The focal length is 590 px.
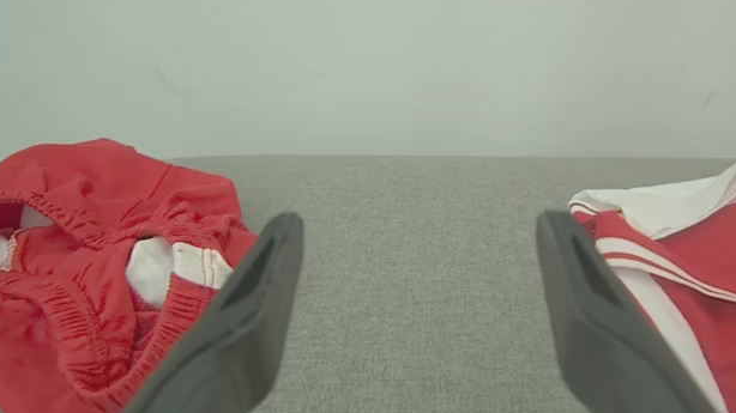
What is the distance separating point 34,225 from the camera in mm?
328

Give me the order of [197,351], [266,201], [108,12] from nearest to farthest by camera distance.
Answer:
[197,351], [266,201], [108,12]

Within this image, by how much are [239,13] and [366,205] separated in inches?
12.58

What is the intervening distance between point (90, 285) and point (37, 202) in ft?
0.24

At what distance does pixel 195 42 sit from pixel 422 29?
0.784 ft

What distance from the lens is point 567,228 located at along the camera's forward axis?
4.04 inches

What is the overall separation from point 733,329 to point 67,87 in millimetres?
678

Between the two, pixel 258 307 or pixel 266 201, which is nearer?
pixel 258 307

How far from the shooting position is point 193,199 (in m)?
0.34

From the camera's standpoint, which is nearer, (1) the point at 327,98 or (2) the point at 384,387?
(2) the point at 384,387

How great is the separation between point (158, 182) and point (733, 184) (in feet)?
1.14

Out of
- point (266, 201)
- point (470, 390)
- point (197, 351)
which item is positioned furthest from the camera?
point (266, 201)

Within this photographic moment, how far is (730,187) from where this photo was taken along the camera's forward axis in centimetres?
32.1

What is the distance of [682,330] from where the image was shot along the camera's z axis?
0.25m

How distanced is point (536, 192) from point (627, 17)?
0.28 metres

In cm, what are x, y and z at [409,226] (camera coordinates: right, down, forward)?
(2.6, 1.3, 36.4)

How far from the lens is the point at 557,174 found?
0.42 metres

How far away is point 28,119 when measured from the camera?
27.17 inches

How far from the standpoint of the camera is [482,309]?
0.29 m

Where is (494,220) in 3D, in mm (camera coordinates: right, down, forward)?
(79, 9, 362)

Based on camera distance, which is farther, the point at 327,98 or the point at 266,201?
the point at 327,98

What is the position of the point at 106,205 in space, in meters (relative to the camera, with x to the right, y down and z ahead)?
(-0.152, 0.000, 0.348)

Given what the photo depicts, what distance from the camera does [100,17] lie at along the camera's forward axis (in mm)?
627
